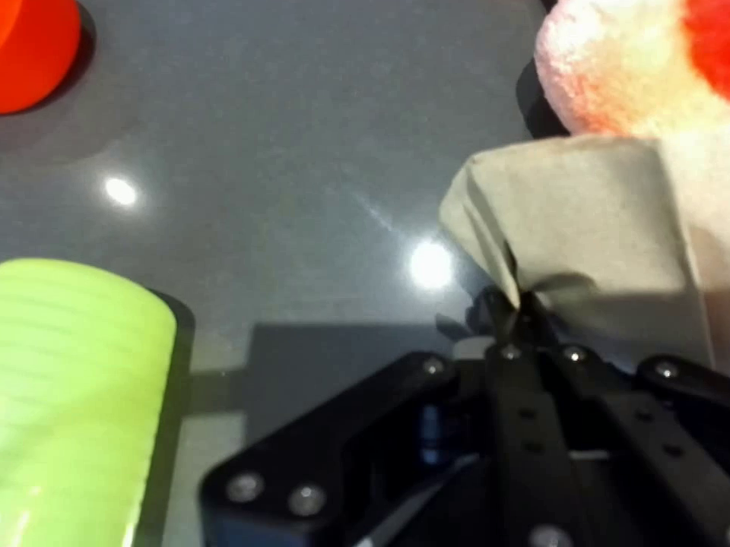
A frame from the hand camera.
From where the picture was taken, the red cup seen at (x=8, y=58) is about 23.7 centimeters away.
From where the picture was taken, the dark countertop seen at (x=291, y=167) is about 24.6 centimeters away.
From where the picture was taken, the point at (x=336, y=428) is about 10.0 centimeters away.
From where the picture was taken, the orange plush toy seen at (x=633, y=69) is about 15.0 centimeters away.
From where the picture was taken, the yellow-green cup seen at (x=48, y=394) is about 15.8 centimeters away.
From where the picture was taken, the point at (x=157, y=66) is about 27.4 centimeters away.
